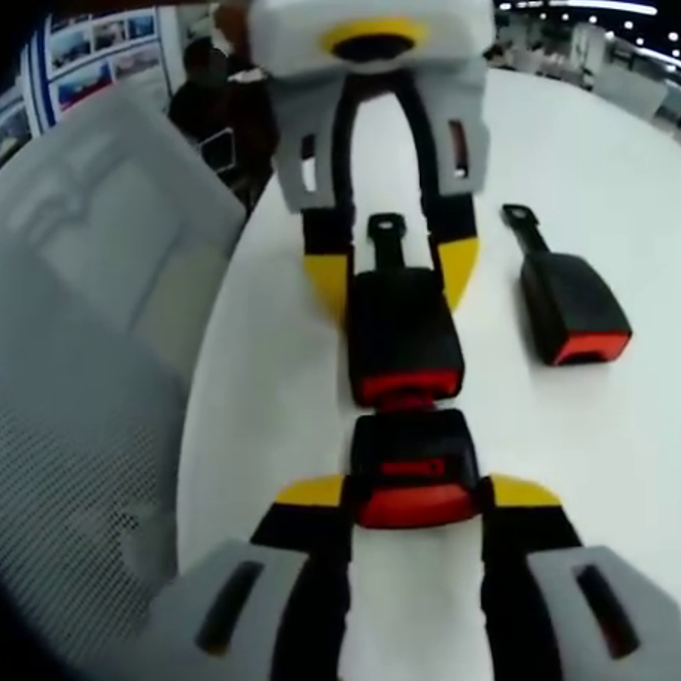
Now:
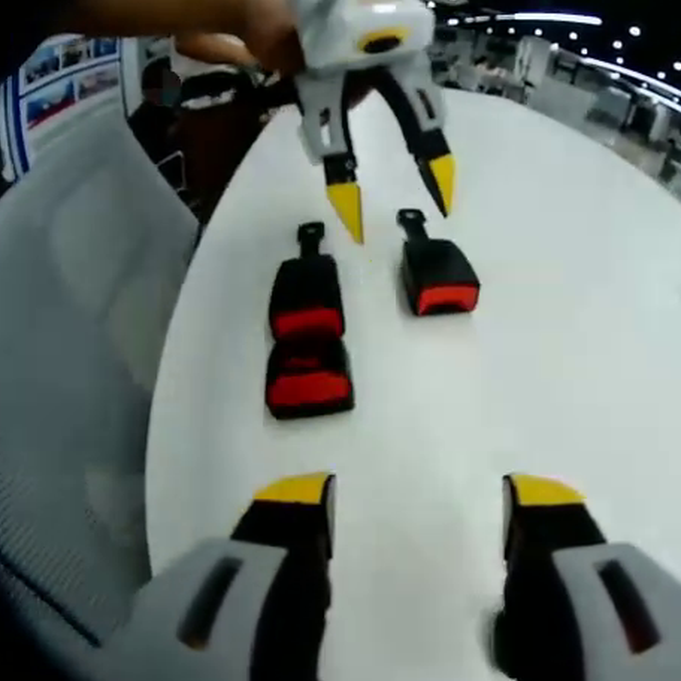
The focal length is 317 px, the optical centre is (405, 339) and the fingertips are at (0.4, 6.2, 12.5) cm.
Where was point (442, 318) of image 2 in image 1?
[579, 369]
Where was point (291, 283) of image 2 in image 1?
[376, 315]
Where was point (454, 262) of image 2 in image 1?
[602, 300]
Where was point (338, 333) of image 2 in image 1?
[450, 394]
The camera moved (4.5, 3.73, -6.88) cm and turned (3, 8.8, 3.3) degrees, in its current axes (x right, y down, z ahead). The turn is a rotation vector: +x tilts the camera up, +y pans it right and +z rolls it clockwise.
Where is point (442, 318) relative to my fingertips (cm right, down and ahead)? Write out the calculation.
Match in image 1: (579, 369)
Lens distortion: too large to triangulate
Depth ≈ 24.0 cm
Right of the camera = (x - centre x) · depth / focal length = (442 - 405) · 24.0 / 317 = 2.8 cm
Down from the camera = (y - centre y) · depth / focal length = (318 - 339) · 24.0 / 317 = -1.6 cm
Offset = (right, down, depth) - fingertips = (2.8, -1.6, 24.0) - (0.4, 6.2, 12.5) = (2.4, -7.8, 11.5) cm
Between the fingers? no
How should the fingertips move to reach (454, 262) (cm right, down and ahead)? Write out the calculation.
Match in image 1: (602, 300)
Lens distortion: too large to triangulate
Depth ≈ 23.5 cm
Right of the camera ≈ 3.8 cm
Down from the camera ≈ -5.9 cm
Offset = (right, down, depth) - fingertips = (3.8, -5.9, 23.5) - (0.4, 6.2, 12.5) = (3.4, -12.1, 11.0) cm
Between the fingers? no
